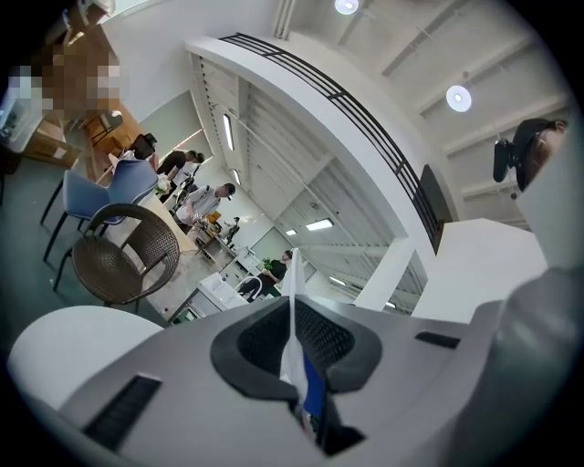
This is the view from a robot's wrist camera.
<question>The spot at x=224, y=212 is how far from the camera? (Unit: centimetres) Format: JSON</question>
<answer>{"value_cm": 551}</answer>
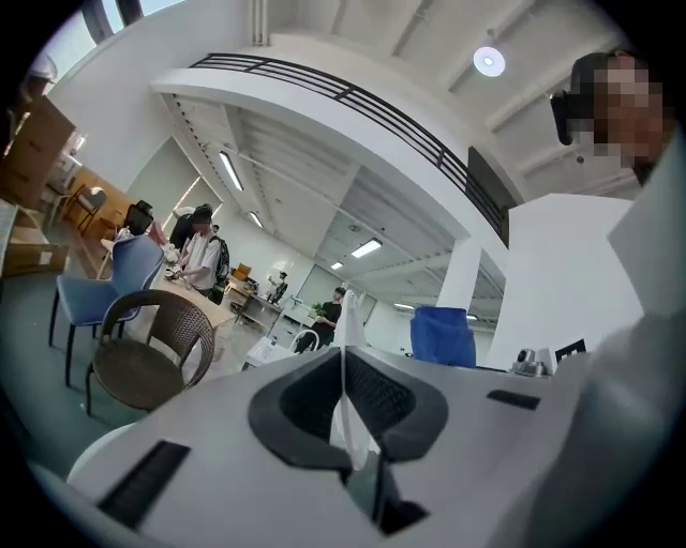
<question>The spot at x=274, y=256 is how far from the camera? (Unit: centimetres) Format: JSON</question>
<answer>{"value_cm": 536}</answer>
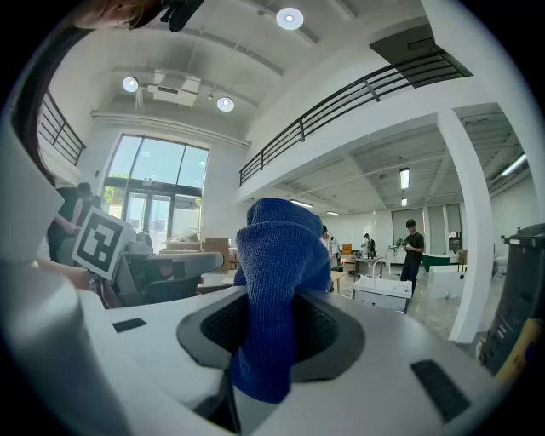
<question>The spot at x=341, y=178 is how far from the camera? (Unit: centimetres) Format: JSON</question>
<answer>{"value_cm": 289}</answer>
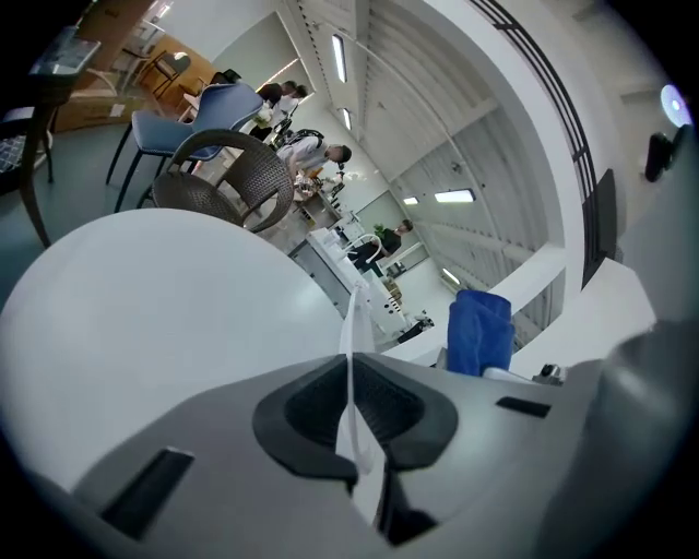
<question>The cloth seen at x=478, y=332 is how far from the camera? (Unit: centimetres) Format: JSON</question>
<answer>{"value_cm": 14}</answer>
